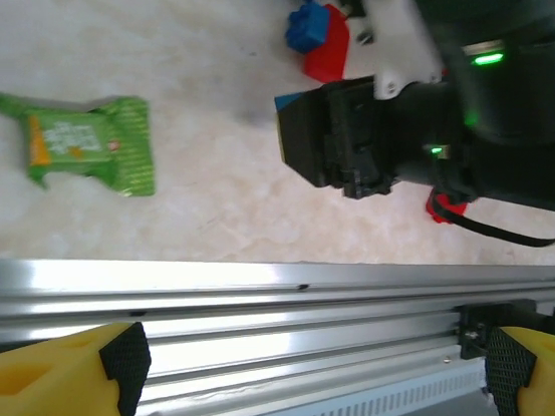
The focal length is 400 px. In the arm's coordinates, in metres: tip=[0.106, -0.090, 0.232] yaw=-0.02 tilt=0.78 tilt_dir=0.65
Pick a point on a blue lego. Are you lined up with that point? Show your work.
Blue lego: at (306, 33)
Spot straight below the gripper: (117, 246)
Gap right in the image ≈ 0.136 m
Gap up in the image ≈ 0.172 m
Image right, in the arm's axes = (cos(yaw), sin(yaw)) = (cos(-0.02), sin(-0.02)) = (1.000, -0.020)
Image up, in the arm's axes = (-sin(yaw), cos(yaw)) = (0.020, 1.000)
Move = gap right · image right + gap up · image up = 0.136 · (1.000, -0.020) + 0.172 · (0.020, 1.000) = (0.139, 0.169) m
New position = tip + move = (0.106, -0.090) + (0.139, 0.169) = (0.245, 0.079) m
Distance to move = √(0.139² + 0.169²) = 0.219 m
Lined up (within 0.02 m)? 0.219 ≥ 0.02, so no
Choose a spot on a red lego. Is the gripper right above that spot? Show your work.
Red lego: at (324, 65)
Spot straight below the gripper: (117, 246)
Gap right in the image ≈ 0.160 m
Gap up in the image ≈ 0.152 m
Image right, in the arm's axes = (cos(yaw), sin(yaw)) = (cos(-0.02), sin(-0.02)) = (1.000, -0.020)
Image up, in the arm's axes = (-sin(yaw), cos(yaw)) = (0.020, 1.000)
Move = gap right · image right + gap up · image up = 0.160 · (1.000, -0.020) + 0.152 · (0.020, 1.000) = (0.163, 0.149) m
New position = tip + move = (0.106, -0.090) + (0.163, 0.149) = (0.269, 0.059) m
Distance to move = √(0.163² + 0.149²) = 0.221 m
Lined up (within 0.02 m)? 0.221 ≥ 0.02, so no
